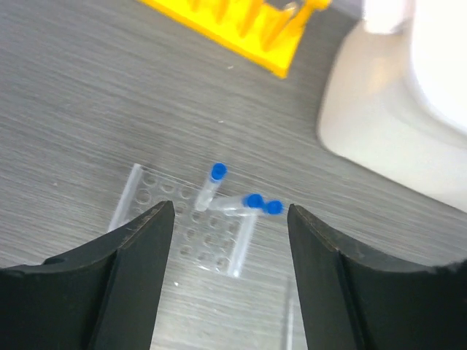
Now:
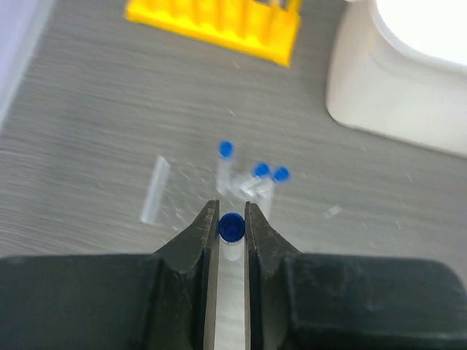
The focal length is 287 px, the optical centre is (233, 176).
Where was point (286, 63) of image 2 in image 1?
[283, 76]
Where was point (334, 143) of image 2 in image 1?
[319, 168]
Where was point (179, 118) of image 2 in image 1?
[159, 117]
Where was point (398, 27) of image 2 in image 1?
[429, 83]
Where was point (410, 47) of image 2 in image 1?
[435, 105]
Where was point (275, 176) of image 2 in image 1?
[268, 208]
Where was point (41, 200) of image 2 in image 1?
out of view
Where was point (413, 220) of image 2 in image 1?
hidden
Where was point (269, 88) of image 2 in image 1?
[262, 99]
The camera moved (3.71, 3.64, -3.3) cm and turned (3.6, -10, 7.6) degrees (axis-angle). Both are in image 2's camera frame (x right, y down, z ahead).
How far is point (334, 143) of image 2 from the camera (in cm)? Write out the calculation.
In image 1: (319, 168)
Lens distortion: small
Without the rotation = (319, 168) rotated by (-3.6, 10, -7.6) degrees = (376, 171)
Parallax in x = 376 - 334 = 42 px
Pixels from centre = 376 - 233 = 143 px
Depth = (focal length × move right - pixels from centre × move ahead) / parallax = (287 × 3.71 - 143 × (-3.3)) / 42 = (1064.77 - (-471.9)) / 42 = 1536.67 / 42 = 36.6 cm
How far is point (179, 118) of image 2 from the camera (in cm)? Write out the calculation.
In image 1: (159, 117)
Lens distortion: small
Without the rotation = (159, 117) rotated by (-3.6, 10, -7.6) degrees = (205, 144)
Parallax in x = 205 - 179 = 26 px
Pixels from centre = 205 - 233 = -28 px
Depth = (focal length × move right - pixels from centre × move ahead) / parallax = (287 × 3.71 - (-28) × (-3.3)) / 26 = (1064.77 - 92.4) / 26 = 972.37 / 26 = 37.4 cm
